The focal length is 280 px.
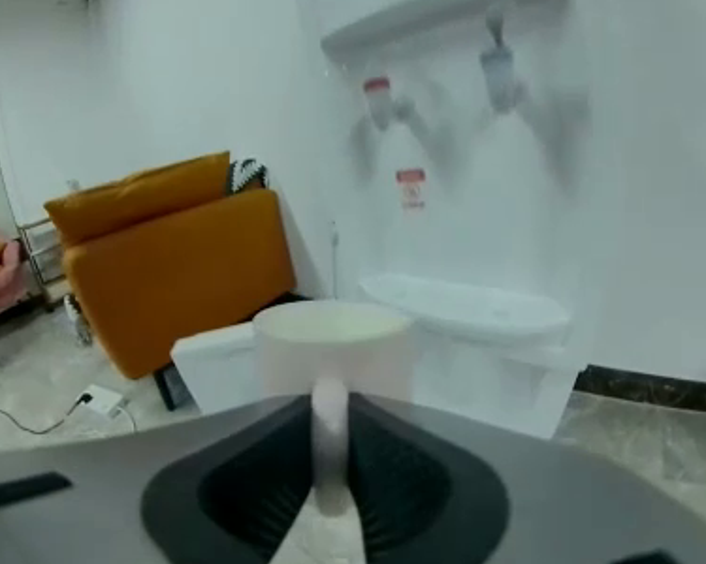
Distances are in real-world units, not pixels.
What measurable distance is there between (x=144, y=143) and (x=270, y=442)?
7.183ft

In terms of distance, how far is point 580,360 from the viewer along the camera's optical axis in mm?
241

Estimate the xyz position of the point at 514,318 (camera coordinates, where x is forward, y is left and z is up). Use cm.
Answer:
(25.7, -15.4, -3.7)

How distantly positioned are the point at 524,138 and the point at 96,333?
0.927 metres

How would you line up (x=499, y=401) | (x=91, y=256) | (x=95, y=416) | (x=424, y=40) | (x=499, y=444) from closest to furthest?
(x=499, y=444) < (x=424, y=40) < (x=499, y=401) < (x=91, y=256) < (x=95, y=416)

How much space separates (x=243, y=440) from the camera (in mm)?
69

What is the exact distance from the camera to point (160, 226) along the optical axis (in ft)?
2.133

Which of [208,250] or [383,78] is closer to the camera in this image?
[383,78]

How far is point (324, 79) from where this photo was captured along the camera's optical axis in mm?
266

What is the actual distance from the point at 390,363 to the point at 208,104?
1.278m

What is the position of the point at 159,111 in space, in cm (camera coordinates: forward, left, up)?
(120.3, 107.1, 93.8)

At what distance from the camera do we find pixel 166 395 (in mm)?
739

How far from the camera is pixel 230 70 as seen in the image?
2.622 feet

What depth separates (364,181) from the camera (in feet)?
1.042

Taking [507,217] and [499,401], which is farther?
[499,401]

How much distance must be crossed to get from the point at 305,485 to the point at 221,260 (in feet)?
2.714

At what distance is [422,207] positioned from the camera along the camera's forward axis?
0.981 feet

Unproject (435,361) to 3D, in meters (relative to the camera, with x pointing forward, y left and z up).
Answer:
(0.414, -0.123, -0.119)

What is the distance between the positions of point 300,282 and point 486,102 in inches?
37.60

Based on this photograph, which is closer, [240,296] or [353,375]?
[353,375]

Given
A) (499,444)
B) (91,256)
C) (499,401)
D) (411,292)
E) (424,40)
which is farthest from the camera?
(91,256)

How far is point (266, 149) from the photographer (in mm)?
874

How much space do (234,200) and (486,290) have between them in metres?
0.803
